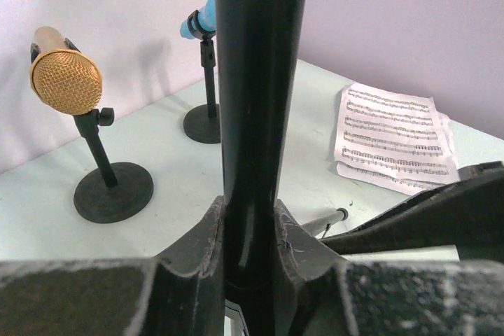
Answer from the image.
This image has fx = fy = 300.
Prompt: Compared with the tan microphone at 65,75, does the light-blue toy microphone at 207,21 need the focus ring turned more toward minimum focus?
[1] yes
[2] no
Response: [2] no

Prompt: Which side of the photo is the tan microphone at 65,75 on, left or right?
[1] left
[2] right
Response: [1] left

Prompt: Which way, left or right in the camera's view, would the tan microphone at 65,75 move if kicked on the side turned toward the light-blue toy microphone at 207,21?
[1] left
[2] right
Response: [1] left

Prompt: Sorting objects by depth in ascending order, with depth measured from the camera, which comes last, the tan microphone at 65,75 or the light-blue toy microphone at 207,21?
[1] the tan microphone
[2] the light-blue toy microphone
Response: [2] the light-blue toy microphone

